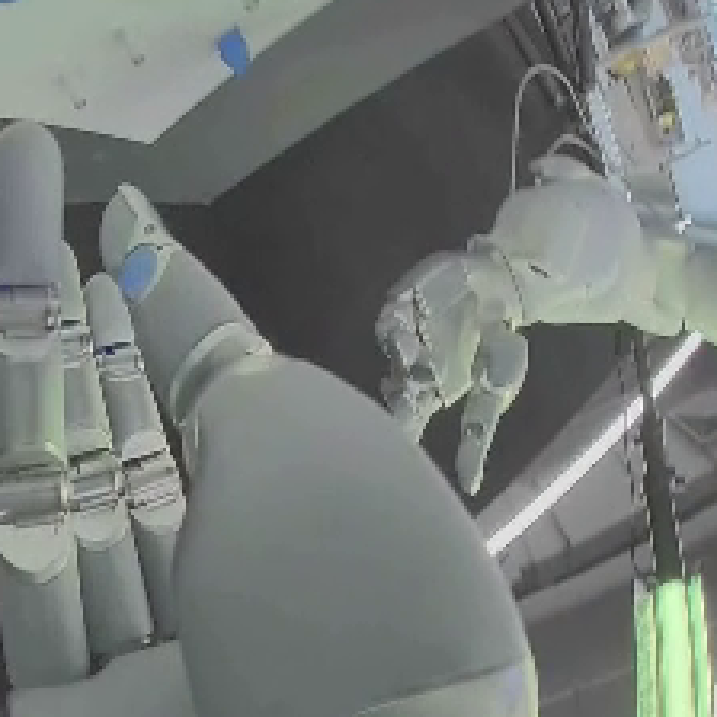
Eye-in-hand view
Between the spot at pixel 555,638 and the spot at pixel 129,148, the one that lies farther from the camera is the spot at pixel 555,638.
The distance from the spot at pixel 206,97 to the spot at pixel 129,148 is 84 millimetres.
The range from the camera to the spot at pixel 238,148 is 576 millimetres.
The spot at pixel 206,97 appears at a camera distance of 358 millimetres.
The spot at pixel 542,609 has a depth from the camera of 2761 millimetres.
